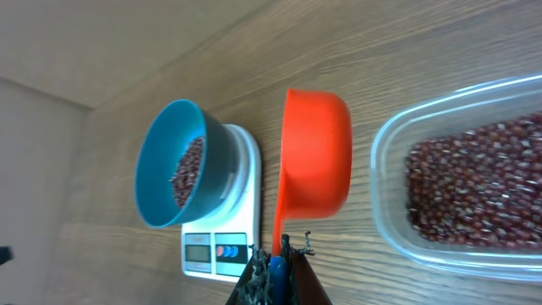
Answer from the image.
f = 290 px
| the blue bowl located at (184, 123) sideways distance from gripper (centimetres; count right as positive) | -15.4 |
| the blue bowl forward distance from tips along the approach axis (centimetres) | 34.1 |
| jaw tip to the white scale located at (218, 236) distance (centimetres) | 33.2 |
